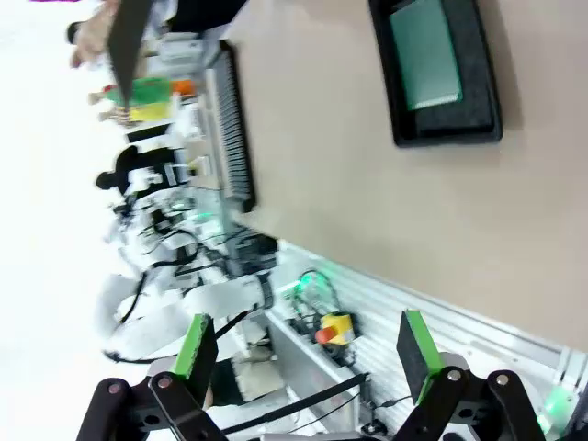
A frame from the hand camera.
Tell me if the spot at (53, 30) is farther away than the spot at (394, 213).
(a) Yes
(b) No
a
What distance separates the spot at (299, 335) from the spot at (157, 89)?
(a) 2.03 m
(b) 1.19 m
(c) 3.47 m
c
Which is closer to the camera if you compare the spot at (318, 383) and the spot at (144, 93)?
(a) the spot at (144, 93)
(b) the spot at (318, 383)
b
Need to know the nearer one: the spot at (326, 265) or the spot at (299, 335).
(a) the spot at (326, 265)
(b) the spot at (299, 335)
a
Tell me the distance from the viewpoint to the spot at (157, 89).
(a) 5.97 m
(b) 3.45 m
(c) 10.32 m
b
